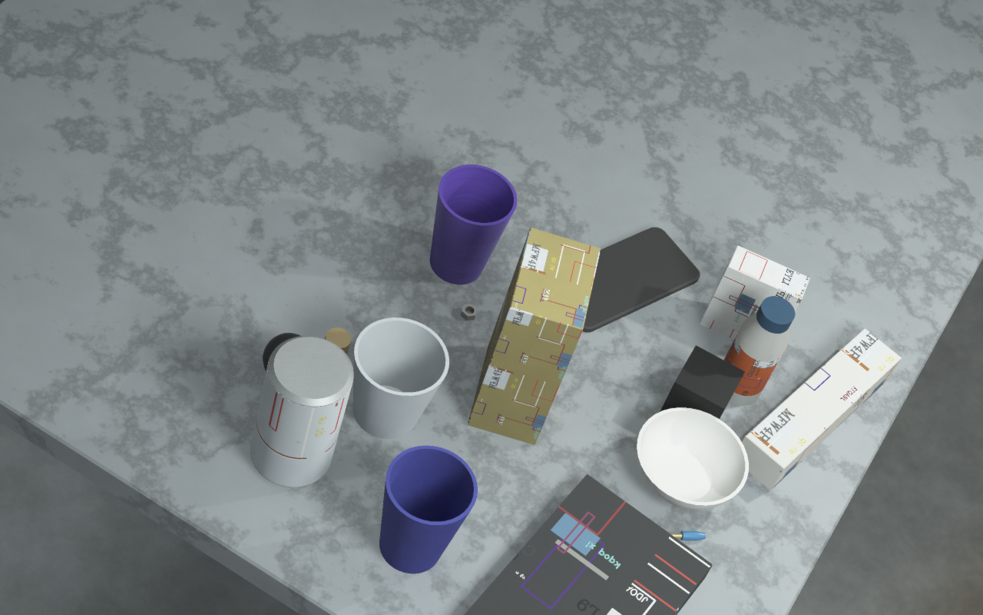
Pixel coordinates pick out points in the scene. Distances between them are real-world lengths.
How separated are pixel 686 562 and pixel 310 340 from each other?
1.161 ft

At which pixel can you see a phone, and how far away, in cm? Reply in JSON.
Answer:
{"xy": [637, 277], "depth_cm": 174.6}

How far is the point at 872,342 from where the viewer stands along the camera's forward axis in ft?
5.65

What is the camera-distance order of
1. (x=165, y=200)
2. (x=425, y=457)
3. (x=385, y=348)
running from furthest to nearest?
(x=165, y=200) > (x=385, y=348) > (x=425, y=457)

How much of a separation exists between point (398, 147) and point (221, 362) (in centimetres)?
30.7

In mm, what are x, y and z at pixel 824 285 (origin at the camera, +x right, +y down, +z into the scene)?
(312, -20, 1802)

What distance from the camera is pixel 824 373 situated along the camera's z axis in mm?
1687

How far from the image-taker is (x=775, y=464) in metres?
1.62

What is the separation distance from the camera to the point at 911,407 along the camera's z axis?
9.017ft

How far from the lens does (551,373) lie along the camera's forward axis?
5.053ft

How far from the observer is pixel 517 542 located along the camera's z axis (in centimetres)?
155.4

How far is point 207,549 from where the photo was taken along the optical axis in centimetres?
151.2

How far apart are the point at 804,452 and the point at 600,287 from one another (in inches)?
9.32

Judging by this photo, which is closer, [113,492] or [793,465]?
[113,492]

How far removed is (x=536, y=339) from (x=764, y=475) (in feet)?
0.85

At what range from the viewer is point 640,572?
1.53 metres

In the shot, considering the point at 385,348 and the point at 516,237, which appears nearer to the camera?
the point at 385,348

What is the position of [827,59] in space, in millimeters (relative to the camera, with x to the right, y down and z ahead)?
(349, -257, 2000)
